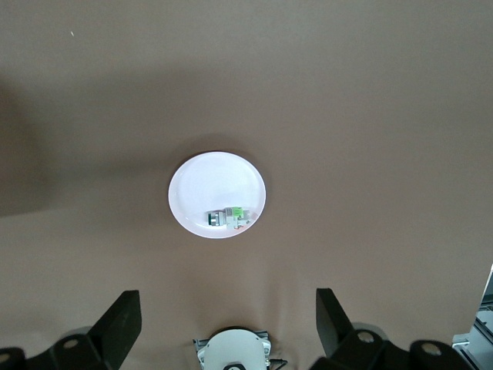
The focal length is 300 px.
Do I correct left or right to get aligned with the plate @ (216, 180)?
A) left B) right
A
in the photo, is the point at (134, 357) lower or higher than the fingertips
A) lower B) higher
A
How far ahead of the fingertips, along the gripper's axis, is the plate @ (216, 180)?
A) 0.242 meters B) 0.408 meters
B
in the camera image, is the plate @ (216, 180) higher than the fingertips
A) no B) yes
B
